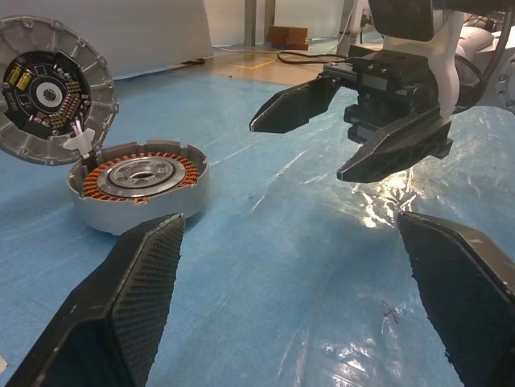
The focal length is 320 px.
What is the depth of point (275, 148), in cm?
34.3
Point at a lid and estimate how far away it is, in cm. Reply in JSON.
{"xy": [58, 82], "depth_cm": 21.1}
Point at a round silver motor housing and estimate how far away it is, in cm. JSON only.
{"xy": [111, 217], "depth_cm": 19.0}
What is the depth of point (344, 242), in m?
0.211
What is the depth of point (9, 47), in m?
0.186
